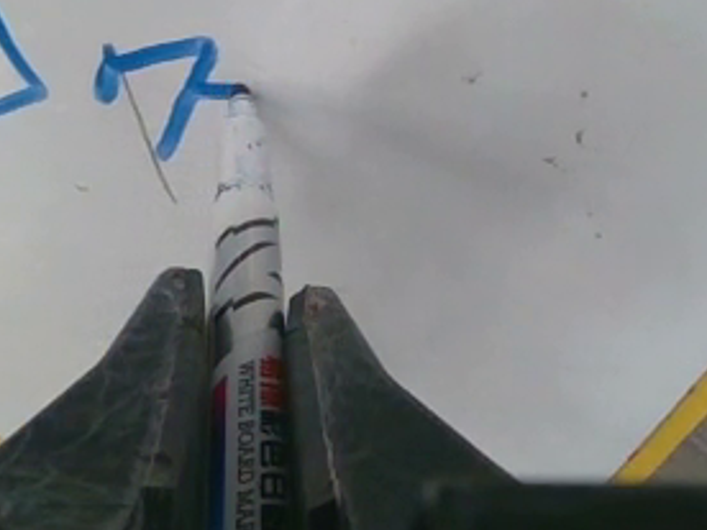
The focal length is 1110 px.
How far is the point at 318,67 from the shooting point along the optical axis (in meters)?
0.183

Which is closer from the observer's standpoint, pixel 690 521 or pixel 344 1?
pixel 690 521

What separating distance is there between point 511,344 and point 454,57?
2.71 inches

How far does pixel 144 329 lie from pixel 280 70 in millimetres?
74

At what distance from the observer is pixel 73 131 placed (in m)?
0.207

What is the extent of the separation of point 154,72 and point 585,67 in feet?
0.241

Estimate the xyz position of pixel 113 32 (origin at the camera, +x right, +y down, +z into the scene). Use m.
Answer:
(-0.042, -0.040, 0.187)

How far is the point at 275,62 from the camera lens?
18.4cm

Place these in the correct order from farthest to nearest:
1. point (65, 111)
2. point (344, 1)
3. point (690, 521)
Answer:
point (65, 111), point (344, 1), point (690, 521)

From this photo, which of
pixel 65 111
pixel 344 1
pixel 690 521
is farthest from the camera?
pixel 65 111

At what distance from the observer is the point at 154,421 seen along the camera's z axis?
96 mm

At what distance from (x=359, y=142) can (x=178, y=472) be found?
0.107 meters

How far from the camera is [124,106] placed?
19.9 cm

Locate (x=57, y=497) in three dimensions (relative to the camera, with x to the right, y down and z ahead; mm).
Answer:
(-21, 17, 80)

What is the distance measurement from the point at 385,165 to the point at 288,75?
24 millimetres

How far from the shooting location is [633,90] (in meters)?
0.173

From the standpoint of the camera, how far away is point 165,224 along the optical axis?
22.1 cm

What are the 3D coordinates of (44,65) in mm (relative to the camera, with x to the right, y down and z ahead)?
(-56, -36, 196)

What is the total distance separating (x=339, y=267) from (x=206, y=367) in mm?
93

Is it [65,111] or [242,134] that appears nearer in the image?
[242,134]

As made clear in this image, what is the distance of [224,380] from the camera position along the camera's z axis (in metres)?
0.124

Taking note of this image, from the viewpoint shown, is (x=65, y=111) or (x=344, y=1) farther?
(x=65, y=111)

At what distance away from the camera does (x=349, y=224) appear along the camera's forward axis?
20.9 cm
